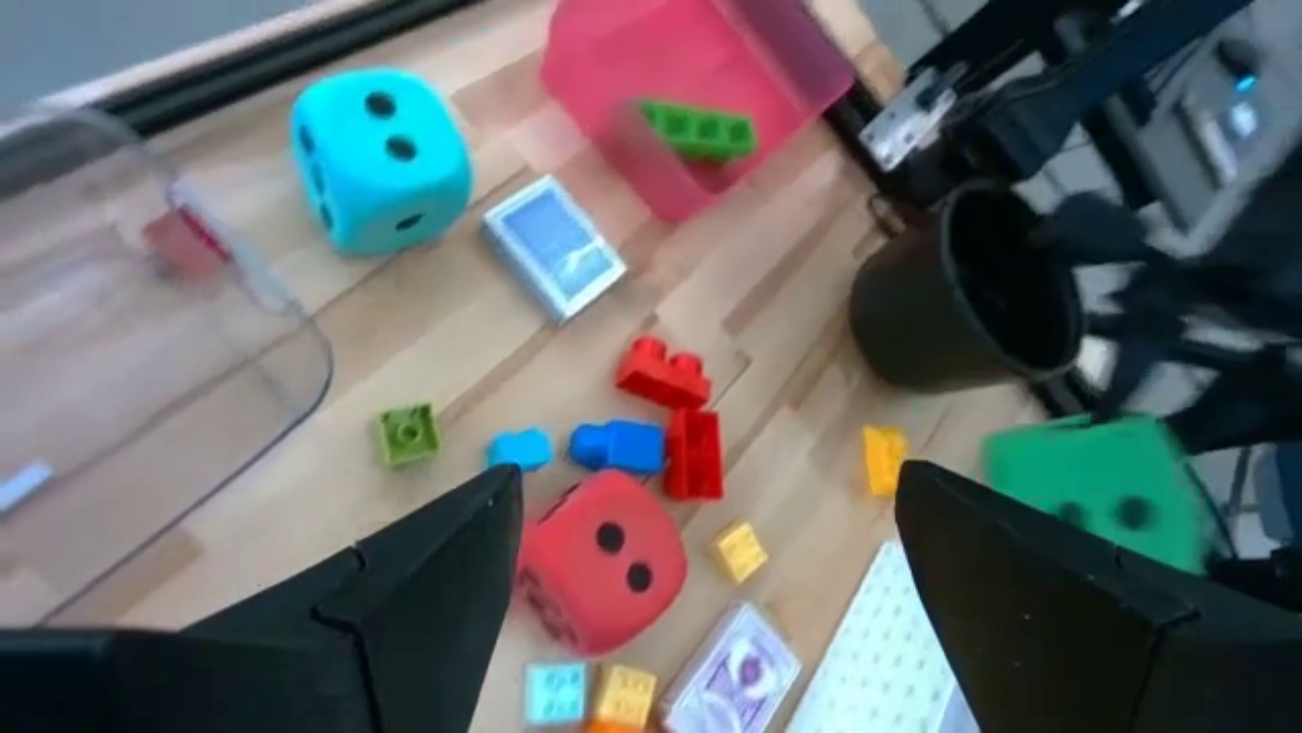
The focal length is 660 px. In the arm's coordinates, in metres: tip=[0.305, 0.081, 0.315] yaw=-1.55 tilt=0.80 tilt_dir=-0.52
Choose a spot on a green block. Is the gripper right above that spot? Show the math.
Green block: pixel (409, 430)
Going straight down, the gripper lands at: (413, 558)
Offset right in the picture ≈ -0.012 m
Offset up in the picture ≈ 0.072 m
Picture right, in the arm's axes = (cos(yaw), sin(yaw)) = (cos(-1.55), sin(-1.55)) = (0.021, -1.000)
Picture up, in the arm's axes = (-sin(yaw), cos(yaw)) = (1.000, 0.021)
Move = offset right × picture right + offset up × picture up = -0.012 × (0.021, -1.000) + 0.072 × (1.000, 0.021) = (0.072, 0.014) m
Goal = tip + move = (0.305, 0.081) + (0.072, 0.014) = (0.377, 0.095) m
Distance to move = √(0.072² + 0.014²) = 0.073 m
Lined up (within 0.02 m)? 0.073 ≥ 0.02, so no
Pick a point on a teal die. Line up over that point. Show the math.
Teal die: pixel (381, 153)
Going straight down, the gripper lands at: (413, 558)
Offset right in the picture ≈ -0.052 m
Offset up in the picture ≈ 0.211 m
Picture right, in the arm's axes = (cos(yaw), sin(yaw)) = (cos(-1.55), sin(-1.55)) = (0.021, -1.000)
Picture up, in the arm's axes = (-sin(yaw), cos(yaw)) = (1.000, 0.021)
Move = offset right × picture right + offset up × picture up = -0.052 × (0.021, -1.000) + 0.211 × (1.000, 0.021) = (0.210, 0.056) m
Goal = tip + move = (0.305, 0.081) + (0.210, 0.056) = (0.515, 0.137) m
Distance to move = √(0.210² + 0.056²) = 0.217 m
Lined up already (within 0.02 m)? 0.217 ≥ 0.02, so no
